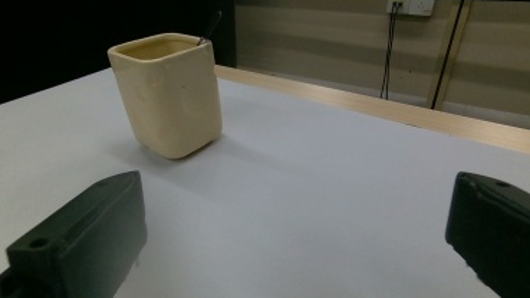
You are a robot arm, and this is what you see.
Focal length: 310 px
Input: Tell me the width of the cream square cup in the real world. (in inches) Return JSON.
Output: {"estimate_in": 3.9}
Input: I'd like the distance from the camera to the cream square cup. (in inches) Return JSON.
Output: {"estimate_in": 10.6}
